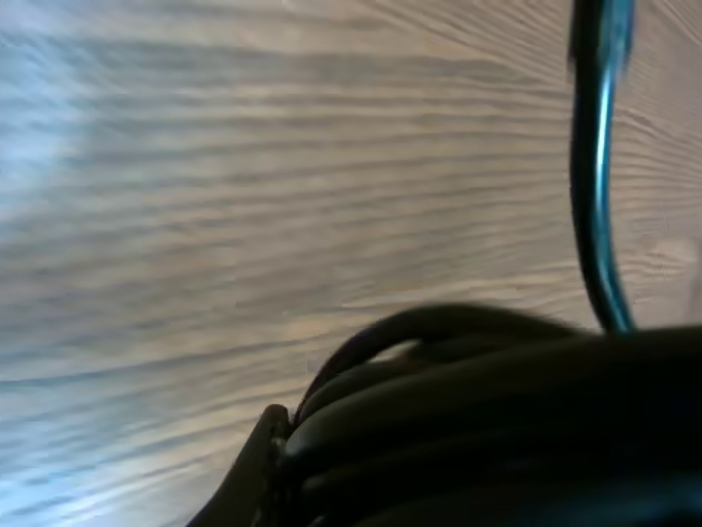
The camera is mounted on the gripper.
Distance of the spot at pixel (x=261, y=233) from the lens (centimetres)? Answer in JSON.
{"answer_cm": 17.5}
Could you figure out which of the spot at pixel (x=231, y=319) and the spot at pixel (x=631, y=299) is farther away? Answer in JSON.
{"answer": "spot at pixel (x=631, y=299)"}
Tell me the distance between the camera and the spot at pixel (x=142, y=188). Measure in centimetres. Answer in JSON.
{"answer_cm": 14.2}
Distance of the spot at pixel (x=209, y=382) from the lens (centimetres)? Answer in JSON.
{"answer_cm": 17.2}
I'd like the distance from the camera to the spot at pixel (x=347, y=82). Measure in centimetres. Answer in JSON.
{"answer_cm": 18.9}
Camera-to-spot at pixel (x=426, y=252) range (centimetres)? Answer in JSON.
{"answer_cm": 24.6}
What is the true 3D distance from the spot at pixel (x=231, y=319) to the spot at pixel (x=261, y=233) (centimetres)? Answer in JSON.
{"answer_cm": 3.4}
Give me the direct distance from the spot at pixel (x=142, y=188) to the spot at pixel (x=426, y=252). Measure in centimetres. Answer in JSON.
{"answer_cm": 14.7}
